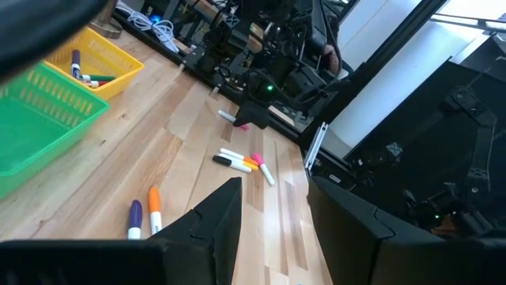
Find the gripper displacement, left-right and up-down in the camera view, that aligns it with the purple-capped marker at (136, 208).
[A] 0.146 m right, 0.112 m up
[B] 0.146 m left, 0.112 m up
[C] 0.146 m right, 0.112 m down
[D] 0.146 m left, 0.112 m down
D
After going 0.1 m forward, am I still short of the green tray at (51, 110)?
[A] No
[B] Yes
B
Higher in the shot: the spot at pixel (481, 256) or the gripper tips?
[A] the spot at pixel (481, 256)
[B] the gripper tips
B
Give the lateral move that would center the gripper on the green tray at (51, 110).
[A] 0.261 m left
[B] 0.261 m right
A
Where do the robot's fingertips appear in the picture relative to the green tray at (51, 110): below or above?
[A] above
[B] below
B
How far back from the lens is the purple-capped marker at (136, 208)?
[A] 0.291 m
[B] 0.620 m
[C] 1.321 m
A
